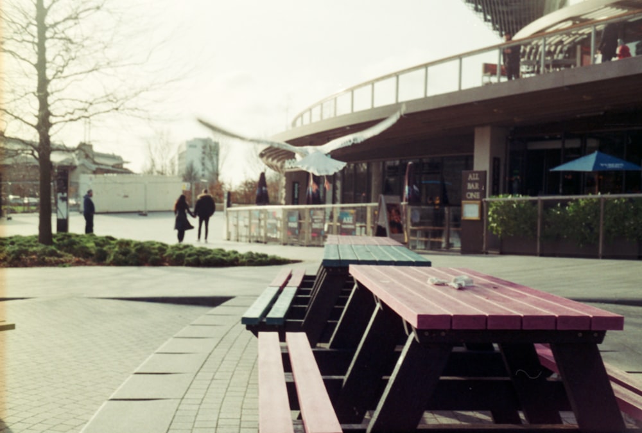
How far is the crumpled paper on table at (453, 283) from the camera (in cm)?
279.5
